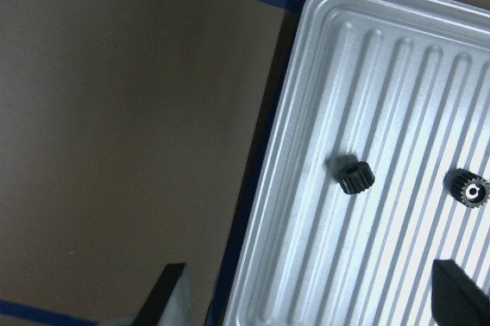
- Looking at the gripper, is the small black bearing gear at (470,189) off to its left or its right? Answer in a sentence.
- With respect to the fingers, the small black bearing gear at (470,189) is located on the right.
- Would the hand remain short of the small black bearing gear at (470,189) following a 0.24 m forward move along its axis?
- No.
